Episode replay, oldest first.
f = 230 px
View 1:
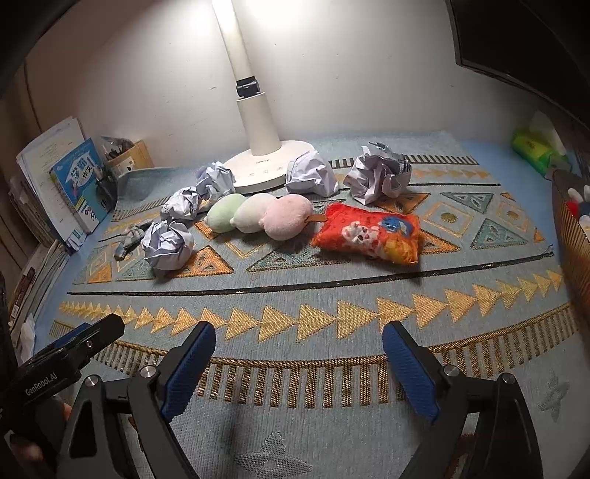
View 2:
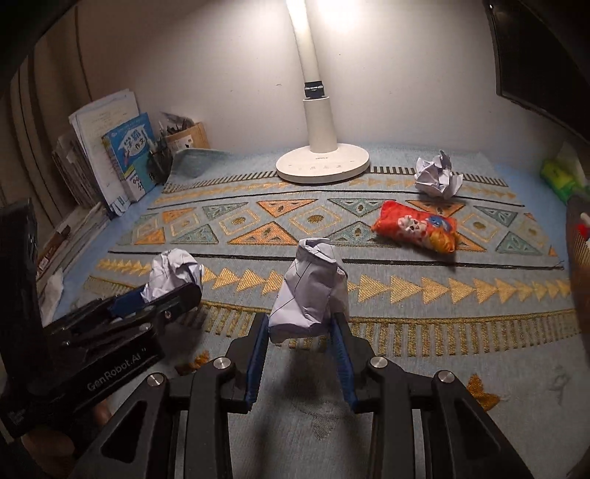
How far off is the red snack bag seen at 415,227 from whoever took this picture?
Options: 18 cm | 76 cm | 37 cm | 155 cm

18 cm

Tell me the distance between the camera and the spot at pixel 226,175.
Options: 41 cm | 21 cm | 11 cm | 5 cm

41 cm

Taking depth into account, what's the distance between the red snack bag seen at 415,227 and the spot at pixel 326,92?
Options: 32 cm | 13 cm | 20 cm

32 cm

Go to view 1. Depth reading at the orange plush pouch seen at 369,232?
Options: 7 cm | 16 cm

16 cm

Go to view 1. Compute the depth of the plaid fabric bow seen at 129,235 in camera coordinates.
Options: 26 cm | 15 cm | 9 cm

26 cm

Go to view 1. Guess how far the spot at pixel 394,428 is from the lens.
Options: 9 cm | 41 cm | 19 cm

9 cm

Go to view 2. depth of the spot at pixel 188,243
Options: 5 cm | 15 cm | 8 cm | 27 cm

27 cm

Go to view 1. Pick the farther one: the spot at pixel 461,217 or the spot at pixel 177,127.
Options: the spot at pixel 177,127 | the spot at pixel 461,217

the spot at pixel 177,127

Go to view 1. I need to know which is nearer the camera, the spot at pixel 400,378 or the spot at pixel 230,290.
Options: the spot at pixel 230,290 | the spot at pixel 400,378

the spot at pixel 400,378

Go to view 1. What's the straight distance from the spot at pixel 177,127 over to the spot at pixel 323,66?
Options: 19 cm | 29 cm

29 cm

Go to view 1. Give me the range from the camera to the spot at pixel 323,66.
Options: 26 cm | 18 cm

26 cm

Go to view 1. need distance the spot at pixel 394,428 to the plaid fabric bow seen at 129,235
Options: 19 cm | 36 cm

36 cm

